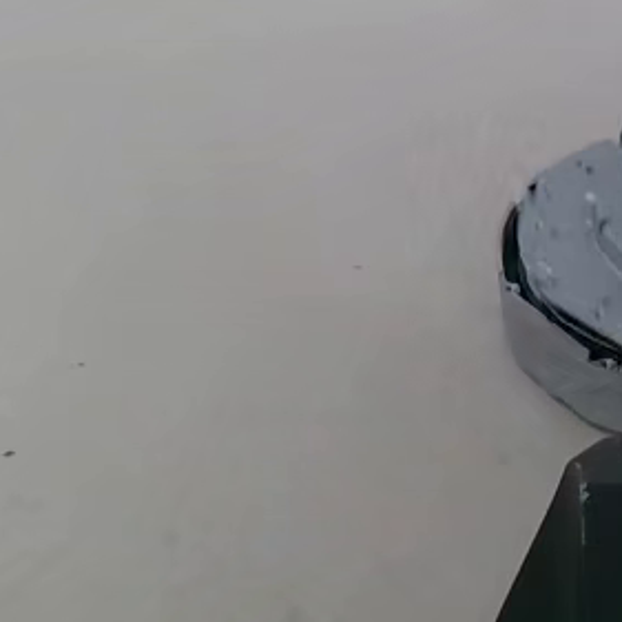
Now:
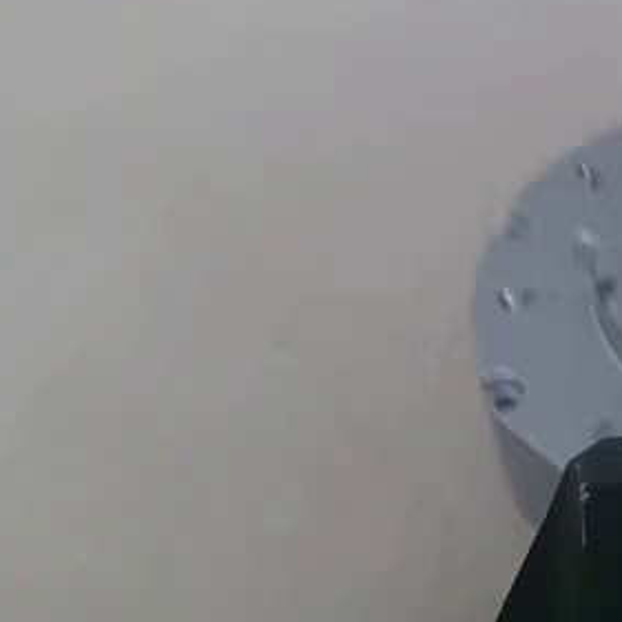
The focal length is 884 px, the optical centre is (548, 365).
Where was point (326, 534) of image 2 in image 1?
[413, 377]
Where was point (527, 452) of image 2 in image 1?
[554, 315]
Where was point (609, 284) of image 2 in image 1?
[605, 221]
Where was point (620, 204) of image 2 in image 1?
[611, 178]
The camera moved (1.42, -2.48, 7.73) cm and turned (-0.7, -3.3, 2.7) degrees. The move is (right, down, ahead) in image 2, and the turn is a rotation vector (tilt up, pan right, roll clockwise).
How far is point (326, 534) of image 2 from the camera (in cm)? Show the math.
Match in image 1: (413, 377)
Lens distortion: small
Without the rotation = (413, 377) rotated by (0.7, 3.3, -2.7) degrees = (465, 371)
Disparity in y = 371 − 534 = -163 px
Pixels from centre = 371 − 365 = 6 px
Depth = (focal length × move down − pixels from centre × move ahead) / disparity = (884 × (-2.48) − 6 × 7.73) / (-163) = (-2192.32 − 46.38) / (-163) = -2238.7 / (-163) = 13.7 cm
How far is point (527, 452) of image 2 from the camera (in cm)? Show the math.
Match in image 1: (554, 315)
Lens distortion: small
Without the rotation = (554, 315) rotated by (0.7, 3.3, -2.7) degrees = (602, 303)
Disparity in y = 303 − 452 = -149 px
Pixels from centre = 303 − 365 = -62 px
Depth = (focal length × move down − pixels from centre × move ahead) / disparity = (884 × (-2.48) − (-62) × 7.73) / (-149) = (-2192.32 − (-479.26)) / (-149) = -1713.06 / (-149) = 11.5 cm
